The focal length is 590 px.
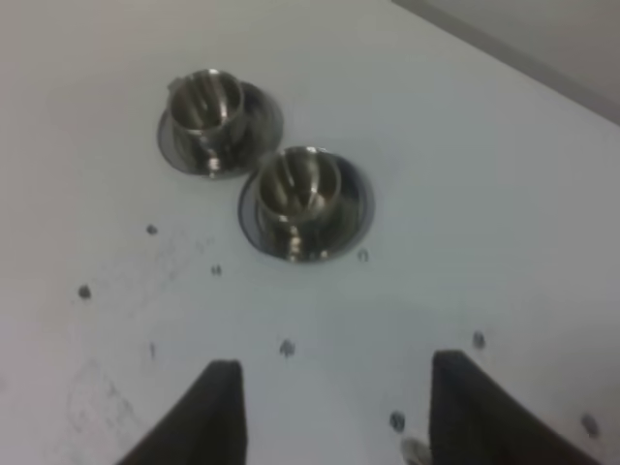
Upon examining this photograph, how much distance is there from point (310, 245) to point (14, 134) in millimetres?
276

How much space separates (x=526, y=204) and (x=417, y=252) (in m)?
0.09

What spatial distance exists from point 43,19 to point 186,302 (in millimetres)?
329

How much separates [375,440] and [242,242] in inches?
6.53

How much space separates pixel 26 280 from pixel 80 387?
0.317ft

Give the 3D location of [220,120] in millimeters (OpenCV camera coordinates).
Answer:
(-73, -89, 468)

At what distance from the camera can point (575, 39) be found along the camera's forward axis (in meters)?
0.47

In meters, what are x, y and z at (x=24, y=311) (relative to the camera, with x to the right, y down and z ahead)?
(-0.205, 0.056, 0.426)

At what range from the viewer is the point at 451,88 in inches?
18.95

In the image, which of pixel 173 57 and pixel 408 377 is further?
pixel 173 57

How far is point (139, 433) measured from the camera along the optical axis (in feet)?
1.25

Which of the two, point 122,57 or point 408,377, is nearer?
point 408,377

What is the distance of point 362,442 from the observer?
36.6cm

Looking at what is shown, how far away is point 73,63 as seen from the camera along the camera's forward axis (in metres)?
0.53

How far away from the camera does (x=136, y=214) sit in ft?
1.49

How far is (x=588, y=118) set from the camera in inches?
18.00

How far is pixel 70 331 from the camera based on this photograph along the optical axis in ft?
1.36

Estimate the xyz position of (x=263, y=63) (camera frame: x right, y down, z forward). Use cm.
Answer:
(-4.2, -14.7, 51.0)

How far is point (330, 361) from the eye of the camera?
39.0 centimetres

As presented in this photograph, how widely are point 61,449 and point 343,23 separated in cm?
40.0
